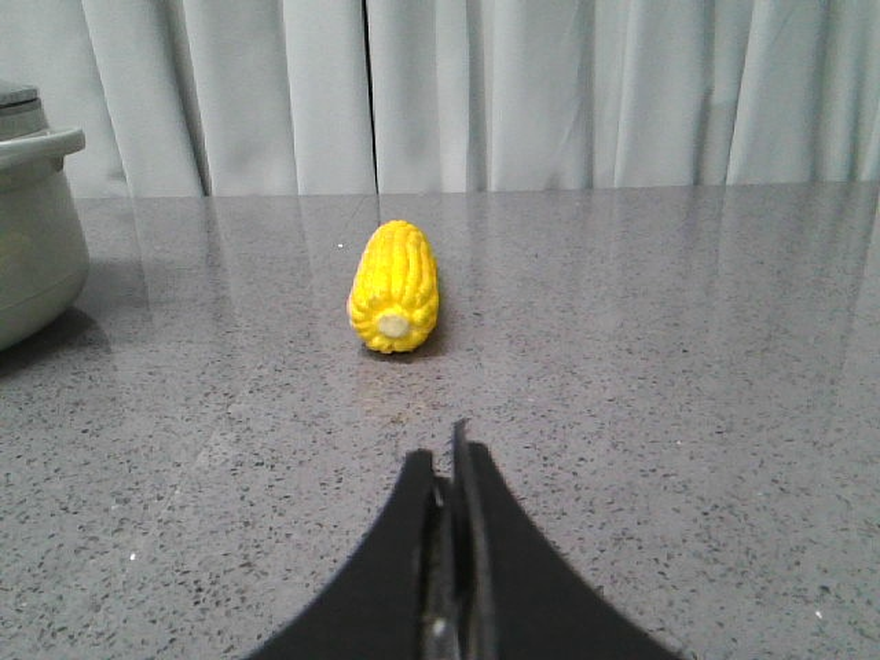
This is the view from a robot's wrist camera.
**Question:** From fingertips to the pot @ (44, 255), what's the distance? A rough figure will do.
**Answer:** around 36cm

**Question:** quick check: the corn @ (392, 299) left or right of the tool tip
**Answer:** left

**Question:** Give the along-axis distance from the fingertip plane to the corn @ (392, 299). A rough figure will do.
**Answer:** around 25cm

